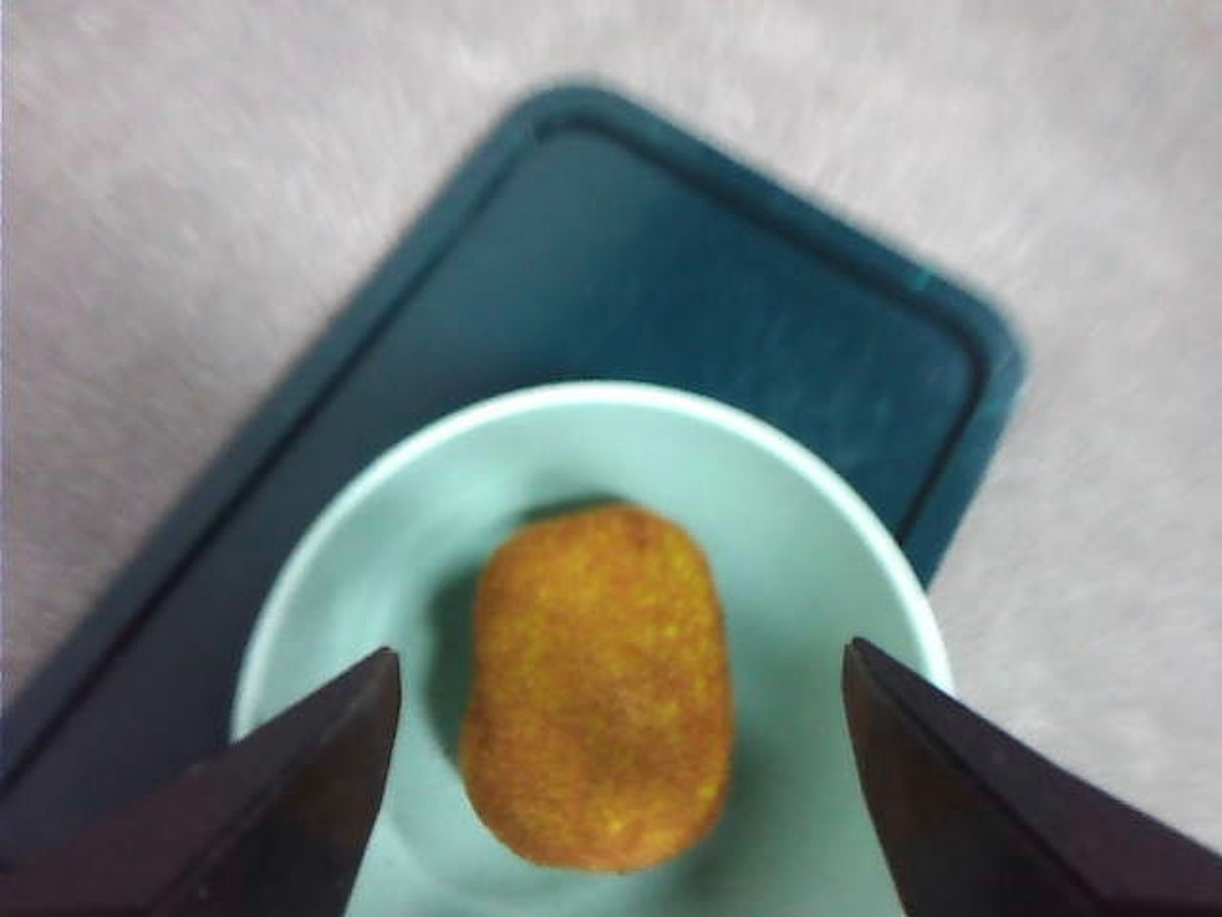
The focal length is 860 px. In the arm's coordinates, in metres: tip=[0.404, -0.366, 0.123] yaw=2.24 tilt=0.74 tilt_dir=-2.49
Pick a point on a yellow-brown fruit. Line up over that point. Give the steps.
Yellow-brown fruit: pixel (602, 682)
Going straight down, the gripper lands at: (629, 700)
Error right in the picture ≈ -0.005 m
Error up in the picture ≈ 0.003 m
Picture right, in the arm's axes = (cos(yaw), sin(yaw)) = (cos(2.24), sin(2.24)) = (-0.620, 0.784)
Picture up, in the arm's axes = (-sin(yaw), cos(yaw)) = (-0.784, -0.620)
Move = error right × picture right + error up × picture up = -0.005 × (-0.620, 0.784) + 0.003 × (-0.784, -0.620) = (0.001, -0.006) m
New position = tip + move = (0.404, -0.366) + (0.001, -0.006) = (0.405, -0.372) m
Length of the move = √(0.001² + (-0.006)²) = 0.006 m
Lined up before the move (within 0.02 m)? 0.006 < 0.02, so yes
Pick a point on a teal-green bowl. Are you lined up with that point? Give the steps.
Teal-green bowl: pixel (371, 545)
Going straight down, the gripper lands at: (629, 700)
Error right in the picture ≈ -0.050 m
Error up in the picture ≈ 0.030 m
Picture right, in the arm's axes = (cos(yaw), sin(yaw)) = (cos(2.24), sin(2.24)) = (-0.620, 0.784)
Picture up, in the arm's axes = (-sin(yaw), cos(yaw)) = (-0.784, -0.620)
Move = error right × picture right + error up × picture up = -0.050 × (-0.620, 0.784) + 0.030 × (-0.784, -0.620) = (0.007, -0.058) m
New position = tip + move = (0.404, -0.366) + (0.007, -0.058) = (0.411, -0.424) m
Length of the move = √(0.007² + (-0.058)²) = 0.058 m
Lined up (within 0.02 m)? 0.058 ≥ 0.02, so no
